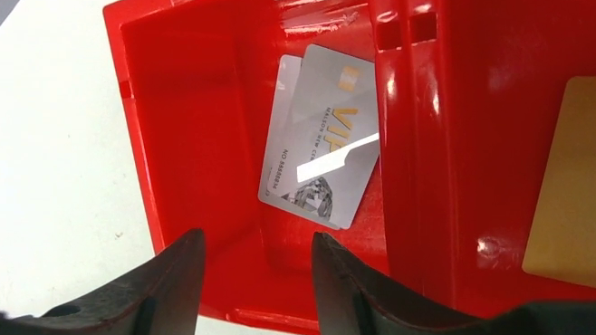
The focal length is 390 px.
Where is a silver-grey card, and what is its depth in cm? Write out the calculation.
Location: (322, 149)
Edge pixels: (305, 210), (357, 59)
Size in the image = sqrt((357 - 305)^2 + (210 - 59)^2) = 160 px
Actual size: about 8.4 cm
Distance = focal length * actual size / size in the image = 390 * 8.4 / 160 = 20.5 cm
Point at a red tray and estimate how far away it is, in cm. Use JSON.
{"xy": [183, 108], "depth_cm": 18.8}
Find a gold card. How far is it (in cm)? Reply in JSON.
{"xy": [595, 186], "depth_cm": 15.5}
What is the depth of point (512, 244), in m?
0.18
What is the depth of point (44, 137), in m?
0.34
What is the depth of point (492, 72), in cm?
16.4
